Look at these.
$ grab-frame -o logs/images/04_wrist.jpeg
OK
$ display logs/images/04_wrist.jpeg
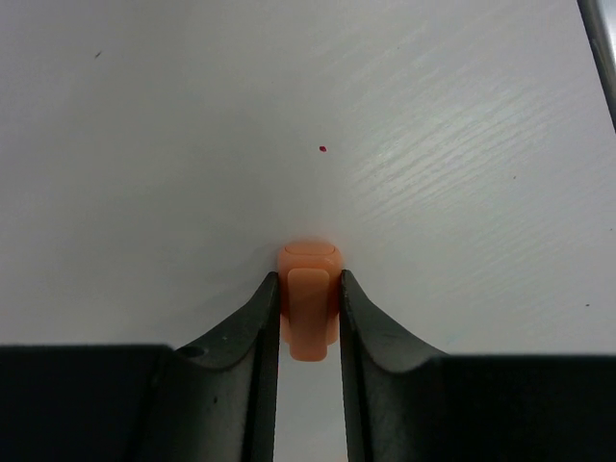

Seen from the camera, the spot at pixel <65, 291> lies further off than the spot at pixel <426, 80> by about 1.1 inches.
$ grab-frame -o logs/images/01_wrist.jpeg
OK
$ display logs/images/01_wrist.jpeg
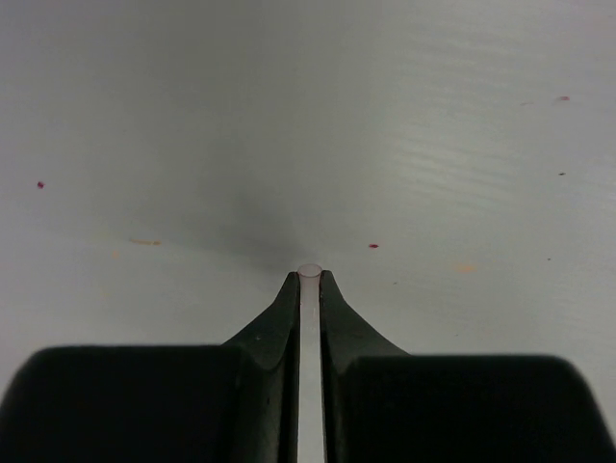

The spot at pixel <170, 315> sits 7.3 inches from the camera.
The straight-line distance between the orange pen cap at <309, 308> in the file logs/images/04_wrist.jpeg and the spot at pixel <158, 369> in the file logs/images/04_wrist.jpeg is 3.9 inches.
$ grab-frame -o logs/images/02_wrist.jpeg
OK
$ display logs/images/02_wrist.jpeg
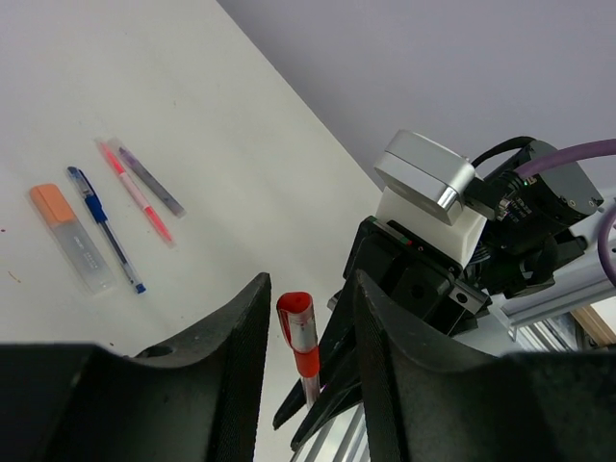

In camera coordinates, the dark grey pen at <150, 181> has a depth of 17.2 inches.
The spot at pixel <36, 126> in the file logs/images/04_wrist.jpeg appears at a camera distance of 5.0 inches.
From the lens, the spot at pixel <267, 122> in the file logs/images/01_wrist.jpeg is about 5.3 inches away.
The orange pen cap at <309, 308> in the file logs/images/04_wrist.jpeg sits 5.4 inches from the camera.
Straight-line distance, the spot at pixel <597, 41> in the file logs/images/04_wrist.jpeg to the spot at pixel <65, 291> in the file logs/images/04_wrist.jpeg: 8.4 inches.
